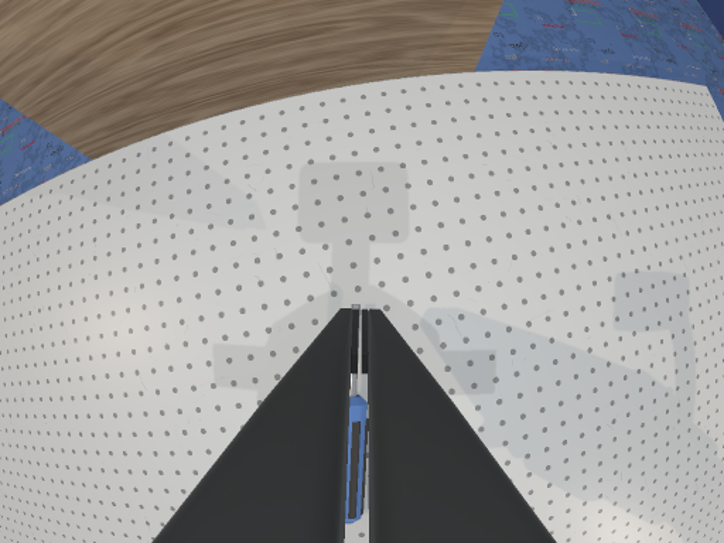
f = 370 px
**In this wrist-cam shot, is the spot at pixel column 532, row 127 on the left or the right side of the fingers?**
Right, that's it.

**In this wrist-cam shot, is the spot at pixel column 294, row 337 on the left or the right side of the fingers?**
Left, that's it.

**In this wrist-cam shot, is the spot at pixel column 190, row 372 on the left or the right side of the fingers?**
Left, that's it.

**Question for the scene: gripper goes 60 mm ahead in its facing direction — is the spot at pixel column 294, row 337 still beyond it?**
no

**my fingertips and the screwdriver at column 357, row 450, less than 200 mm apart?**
yes

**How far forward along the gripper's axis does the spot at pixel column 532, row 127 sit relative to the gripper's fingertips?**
0.086 m or so.

